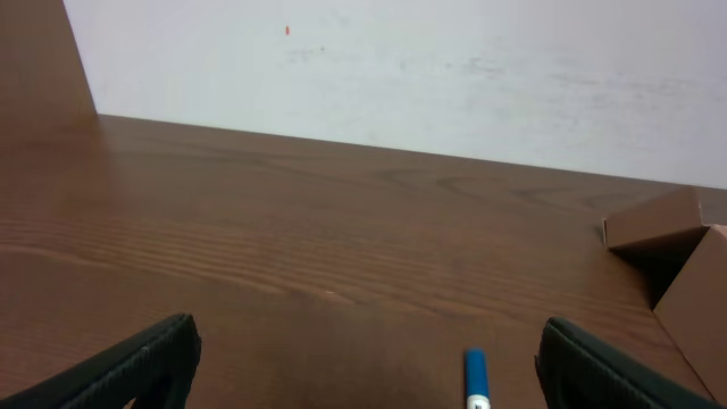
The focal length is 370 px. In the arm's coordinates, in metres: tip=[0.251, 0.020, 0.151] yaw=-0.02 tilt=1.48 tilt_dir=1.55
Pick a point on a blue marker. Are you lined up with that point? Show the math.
Blue marker: pixel (475, 369)
Going straight down, the gripper lands: below the image
Offset right in the image ~ 0.093 m
Offset up in the image ~ 0.102 m
Image right, in the arm's axes = (cos(yaw), sin(yaw)) = (cos(-0.02), sin(-0.02)) = (1.000, -0.020)
Image up, in the arm's axes = (-sin(yaw), cos(yaw)) = (0.020, 1.000)
Move = offset right * image right + offset up * image up = 0.093 * (1.000, -0.020) + 0.102 * (0.020, 1.000) = (0.095, 0.100) m
Goal = tip + move = (0.251, 0.020) + (0.095, 0.100) = (0.346, 0.120) m
Distance to move = sqrt(0.095**2 + 0.100**2) = 0.138 m
Lined up (within 0.02 m)? 0.138 >= 0.02, so no
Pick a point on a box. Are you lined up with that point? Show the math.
Box: pixel (667, 232)
Going straight down, the gripper lands: below the image
Offset right in the image ~ 0.285 m
Offset up in the image ~ 0.211 m
Image right, in the arm's axes = (cos(yaw), sin(yaw)) = (cos(-0.02), sin(-0.02)) = (1.000, -0.020)
Image up, in the arm's axes = (-sin(yaw), cos(yaw)) = (0.020, 1.000)
Move = offset right * image right + offset up * image up = 0.285 * (1.000, -0.020) + 0.211 * (0.020, 1.000) = (0.289, 0.205) m
Goal = tip + move = (0.251, 0.020) + (0.289, 0.205) = (0.540, 0.225) m
Distance to move = sqrt(0.289**2 + 0.205**2) = 0.354 m
Lined up (within 0.02 m)? 0.354 >= 0.02, so no
